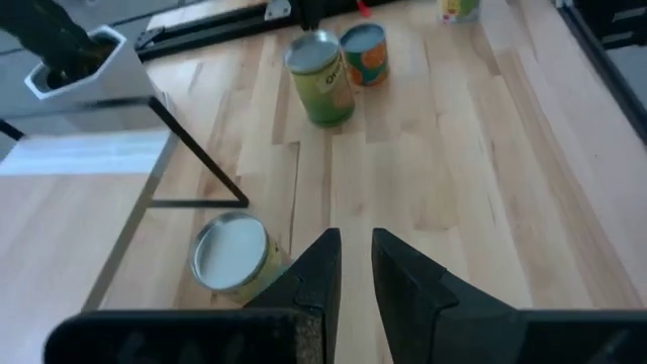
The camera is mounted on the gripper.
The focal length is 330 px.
how far apart the spot at pixel x=374, y=309 and the can at x=232, y=256
Use millimetres. Format: JSON
Answer:
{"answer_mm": 139}
What's the depth to the spot at pixel x=69, y=172 (millimetres)? Format: JSON
Answer:
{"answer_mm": 289}
Who's farther from the camera here, the can at x=232, y=256 or the spot at pixel x=300, y=130? Format: JSON
Answer:
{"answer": "spot at pixel x=300, y=130"}
Find the depth of the spot at pixel x=438, y=42. Use millimetres. Format: JSON
Answer:
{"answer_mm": 476}
